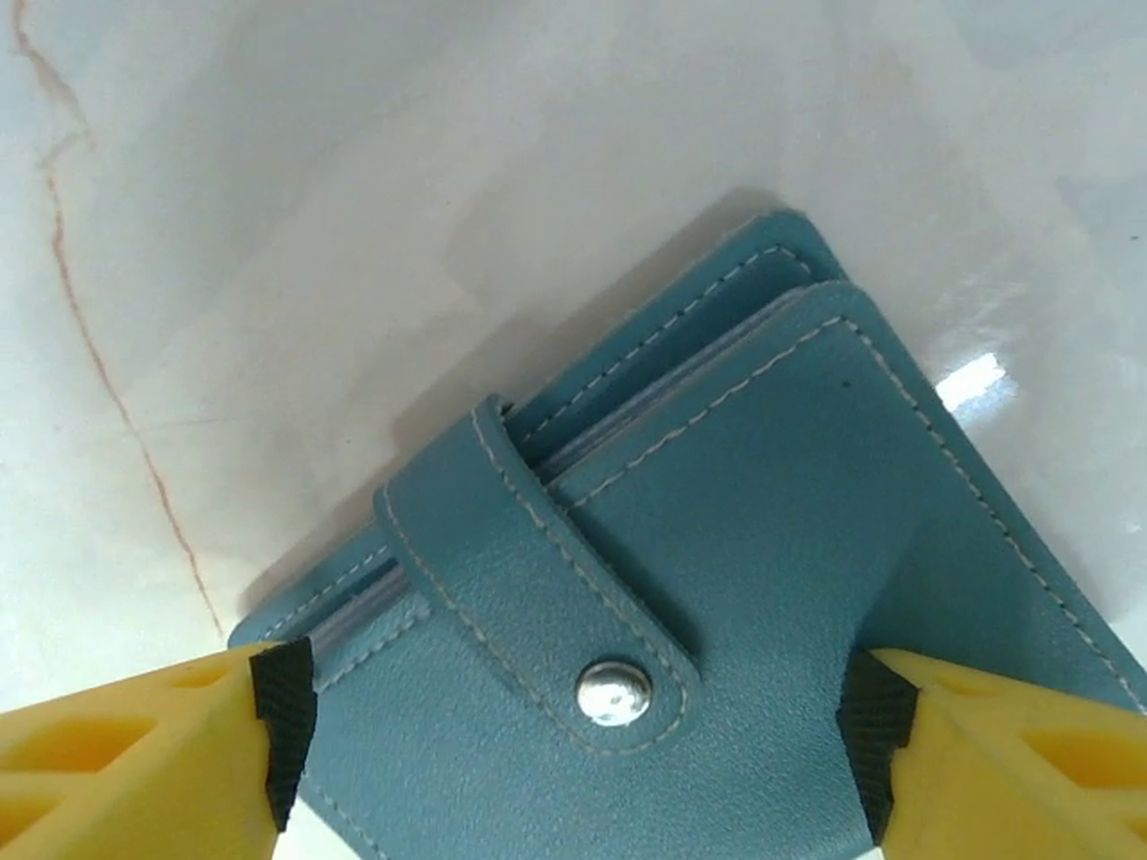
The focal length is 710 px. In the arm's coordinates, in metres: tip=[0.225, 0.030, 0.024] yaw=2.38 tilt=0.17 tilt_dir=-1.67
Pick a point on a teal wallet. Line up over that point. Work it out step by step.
Teal wallet: at (717, 540)
Where the gripper would land: (580, 681)
Error right in the image ≈ 0.017 m
Error up in the image ≈ 0.022 m
Image right, in the arm's axes = (cos(yaw), sin(yaw)) = (cos(2.38), sin(2.38)) = (-0.724, 0.690)
Image up, in the arm's axes = (-sin(yaw), cos(yaw)) = (-0.690, -0.724)
Move = error right × image right + error up × image up = 0.017 × (-0.724, 0.690) + 0.022 × (-0.690, -0.724) = (-0.027, -0.004) m
New position = tip + move = (0.225, 0.030) + (-0.027, -0.004) = (0.198, 0.026) m
Distance to move = √((-0.027)² + (-0.004)²) = 0.027 m
Already lined up (within 0.02 m)? 0.027 ≥ 0.02, so no
